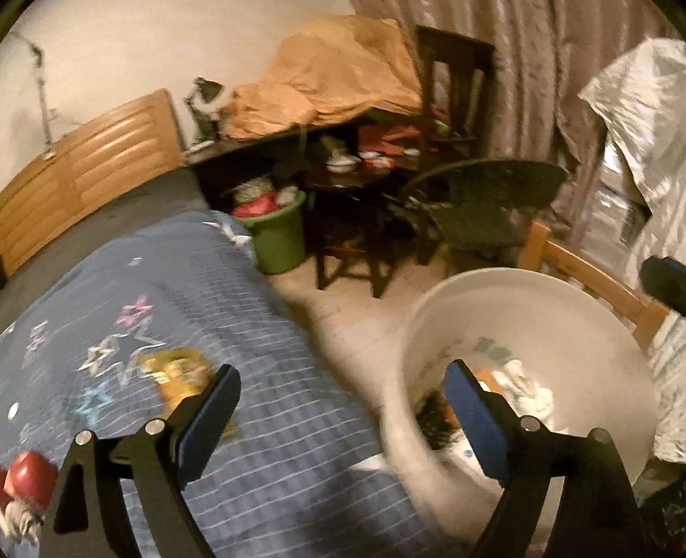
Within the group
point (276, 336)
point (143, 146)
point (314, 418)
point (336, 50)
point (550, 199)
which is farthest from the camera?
point (143, 146)

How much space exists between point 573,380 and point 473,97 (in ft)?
3.693

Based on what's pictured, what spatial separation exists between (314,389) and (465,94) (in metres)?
1.135

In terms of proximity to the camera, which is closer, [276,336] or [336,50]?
[276,336]

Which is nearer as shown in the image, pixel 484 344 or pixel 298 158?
pixel 484 344

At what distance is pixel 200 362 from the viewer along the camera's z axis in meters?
0.220

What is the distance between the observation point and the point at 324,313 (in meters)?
1.064

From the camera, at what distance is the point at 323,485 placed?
0.481 ft

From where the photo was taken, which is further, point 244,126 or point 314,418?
point 244,126

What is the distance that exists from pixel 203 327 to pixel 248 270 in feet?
0.532

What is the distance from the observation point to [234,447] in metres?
0.169

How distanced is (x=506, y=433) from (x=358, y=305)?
3.353 ft

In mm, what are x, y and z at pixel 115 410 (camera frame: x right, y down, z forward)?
(-233, 130, 197)

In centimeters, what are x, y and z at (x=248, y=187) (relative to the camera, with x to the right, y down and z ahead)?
(-39.2, -38.3, 109.4)

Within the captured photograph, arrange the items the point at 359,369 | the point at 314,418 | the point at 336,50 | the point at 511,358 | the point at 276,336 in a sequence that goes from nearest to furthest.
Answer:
the point at 314,418 < the point at 276,336 < the point at 511,358 < the point at 359,369 < the point at 336,50

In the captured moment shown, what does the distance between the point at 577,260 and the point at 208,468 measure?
48.5 centimetres

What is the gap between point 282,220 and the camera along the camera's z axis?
1.124 m

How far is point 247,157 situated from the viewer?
3.667 feet

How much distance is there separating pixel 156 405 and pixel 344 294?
949mm

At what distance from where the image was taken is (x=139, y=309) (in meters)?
0.335

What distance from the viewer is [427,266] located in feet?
4.006

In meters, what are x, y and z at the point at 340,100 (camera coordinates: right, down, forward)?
(-0.012, -0.801, 1.096)

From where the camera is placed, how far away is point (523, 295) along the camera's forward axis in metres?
0.270
